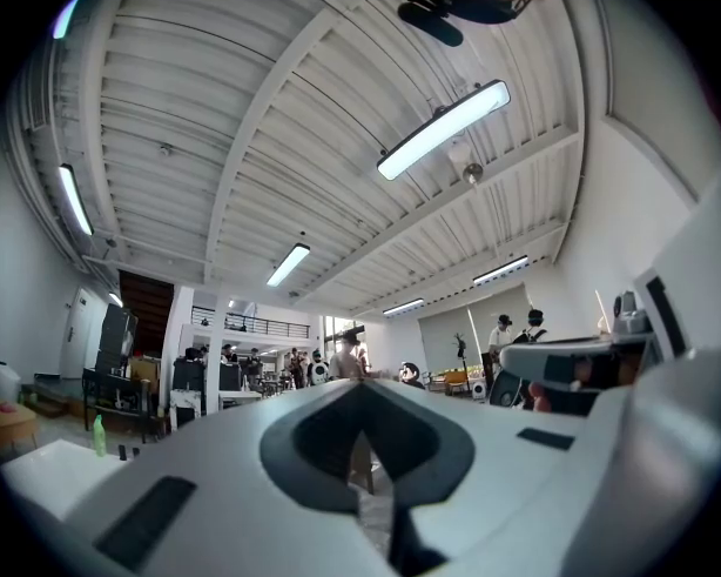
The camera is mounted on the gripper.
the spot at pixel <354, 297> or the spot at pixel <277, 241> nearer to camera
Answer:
The spot at pixel <277, 241> is closer.
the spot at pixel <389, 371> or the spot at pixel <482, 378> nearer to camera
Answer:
The spot at pixel <482, 378> is closer.
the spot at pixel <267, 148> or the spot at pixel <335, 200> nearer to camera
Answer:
The spot at pixel <267, 148> is closer.
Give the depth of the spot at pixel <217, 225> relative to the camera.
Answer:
About 1.68 metres.
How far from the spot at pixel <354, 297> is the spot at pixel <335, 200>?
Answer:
Around 2.84 metres, point to point.
